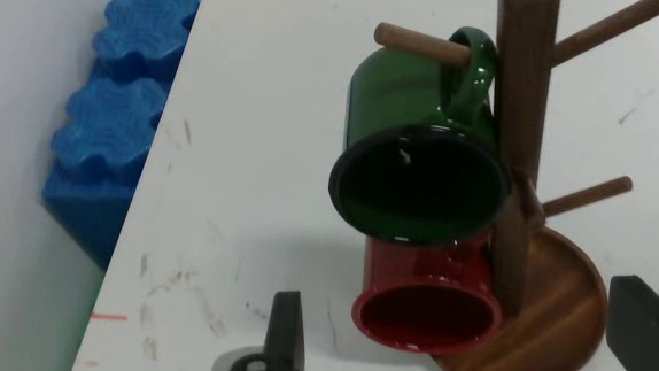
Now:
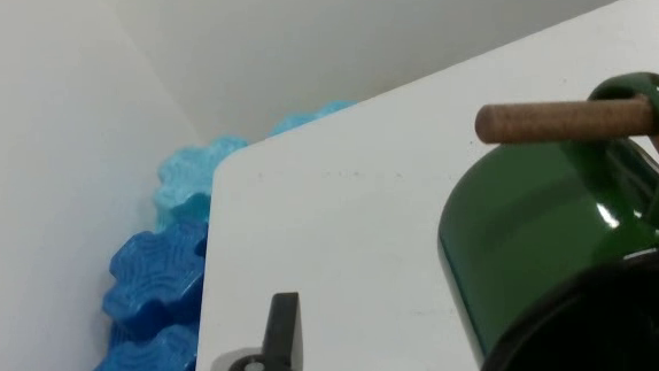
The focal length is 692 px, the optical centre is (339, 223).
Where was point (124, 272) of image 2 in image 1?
[117, 19]
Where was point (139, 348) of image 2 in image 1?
[117, 87]
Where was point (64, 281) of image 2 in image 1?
[65, 10]
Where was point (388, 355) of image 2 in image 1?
[309, 156]
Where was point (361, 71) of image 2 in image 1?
out of view
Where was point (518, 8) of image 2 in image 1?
out of view
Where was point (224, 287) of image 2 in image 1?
[199, 63]
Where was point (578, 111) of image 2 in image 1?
[429, 42]
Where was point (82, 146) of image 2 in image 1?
out of view
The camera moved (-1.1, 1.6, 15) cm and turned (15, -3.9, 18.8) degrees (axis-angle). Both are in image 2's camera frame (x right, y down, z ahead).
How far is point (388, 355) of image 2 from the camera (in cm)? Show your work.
Same point in image 1: (309, 156)
Lens distortion: small
With the camera's turn undone = (309, 156) rotated by (-15, 3.9, -18.8) degrees = (365, 341)
Shift in x = 365 - 388 = -23 px
Pixels from centre = 365 - 339 = 26 px
Depth = (focal length · move right - pixels from centre · move ahead) / shift = (692 · (-1.1) - 26 · 15) / (-23) = (-761.2 - 390) / (-23) = -1151.2 / (-23) = 50.1 cm
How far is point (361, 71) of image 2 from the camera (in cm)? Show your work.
Same point in image 1: out of view, so can't triangulate
Depth by eye ≈ 113.9 cm
